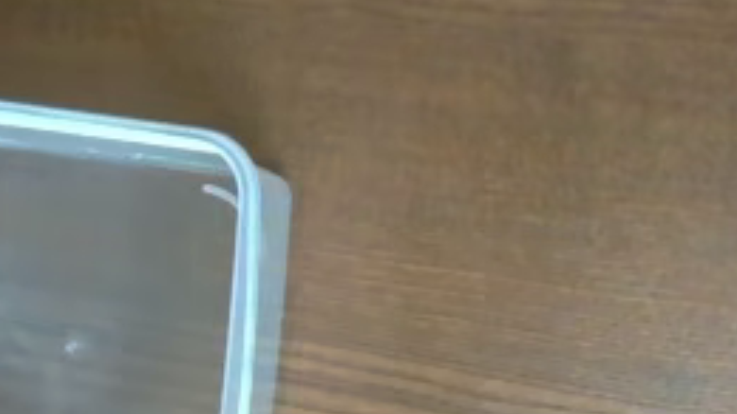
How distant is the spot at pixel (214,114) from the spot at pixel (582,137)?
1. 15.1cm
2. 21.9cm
1.
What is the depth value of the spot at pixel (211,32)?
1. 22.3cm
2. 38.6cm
2.
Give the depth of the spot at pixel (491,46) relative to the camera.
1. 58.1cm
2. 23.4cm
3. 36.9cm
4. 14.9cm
3.
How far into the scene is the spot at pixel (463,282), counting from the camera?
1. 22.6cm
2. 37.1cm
2.
